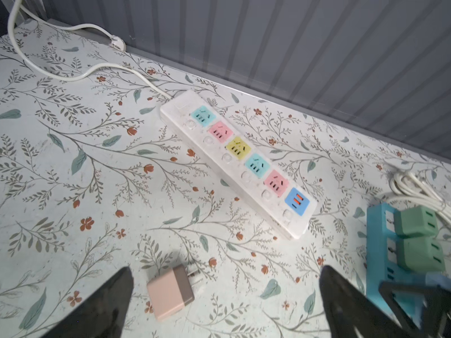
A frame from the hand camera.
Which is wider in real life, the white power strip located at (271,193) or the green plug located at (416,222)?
white power strip
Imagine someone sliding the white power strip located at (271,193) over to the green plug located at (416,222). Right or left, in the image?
right
